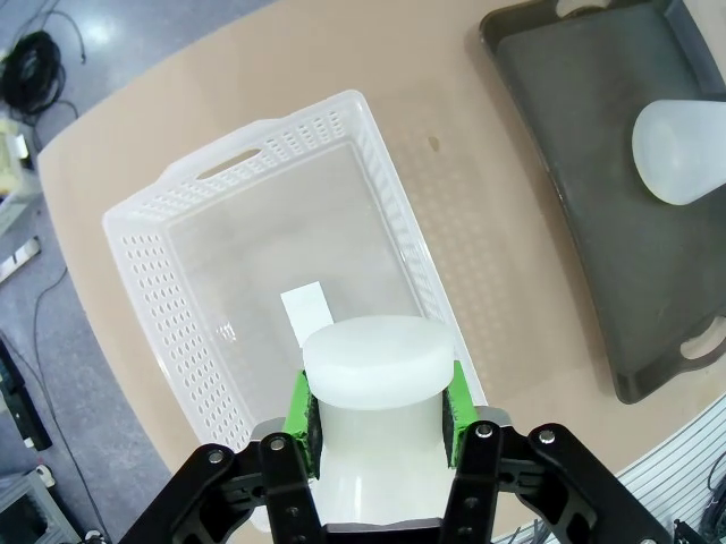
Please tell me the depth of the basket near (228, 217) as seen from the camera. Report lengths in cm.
33.0 cm.
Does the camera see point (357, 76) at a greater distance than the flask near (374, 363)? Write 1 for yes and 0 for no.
1
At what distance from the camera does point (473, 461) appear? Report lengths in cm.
9.5 cm.
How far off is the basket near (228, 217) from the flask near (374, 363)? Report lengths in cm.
24.9 cm.
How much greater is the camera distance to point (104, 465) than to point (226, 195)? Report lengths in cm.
92.9 cm.
